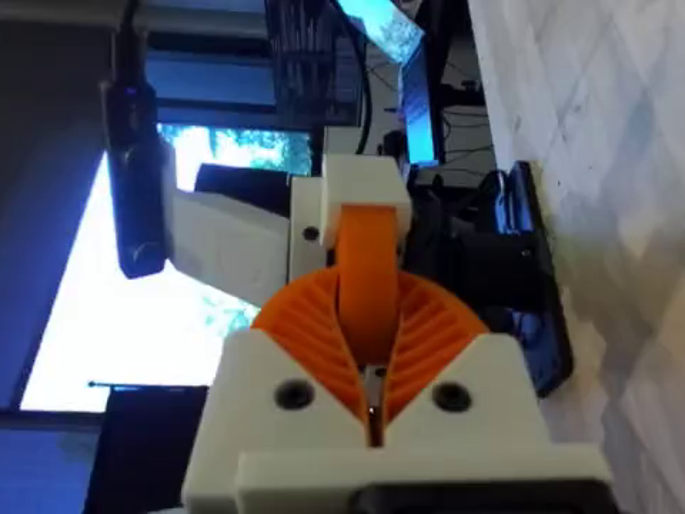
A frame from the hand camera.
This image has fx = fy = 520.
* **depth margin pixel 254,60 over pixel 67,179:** 1.13m
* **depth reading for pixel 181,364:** 3.10m
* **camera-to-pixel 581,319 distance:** 0.36m
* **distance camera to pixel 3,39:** 4.11m
